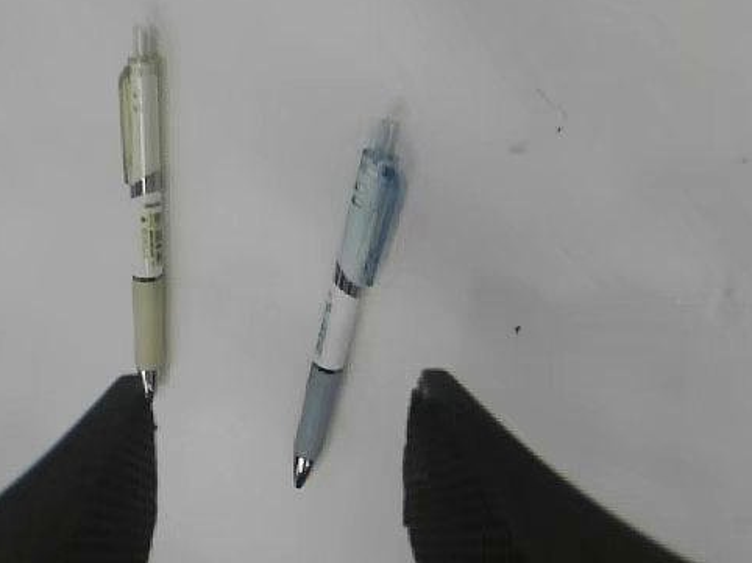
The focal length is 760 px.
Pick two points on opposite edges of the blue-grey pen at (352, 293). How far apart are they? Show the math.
Physical size ~ 14.1 cm
Edge pixels: (310, 472), (394, 120)
Size in the image = sqrt((394 - 310)**2 + (472 - 120)**2) = 362 px
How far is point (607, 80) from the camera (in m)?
0.245
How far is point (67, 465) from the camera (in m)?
0.090
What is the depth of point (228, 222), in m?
0.291
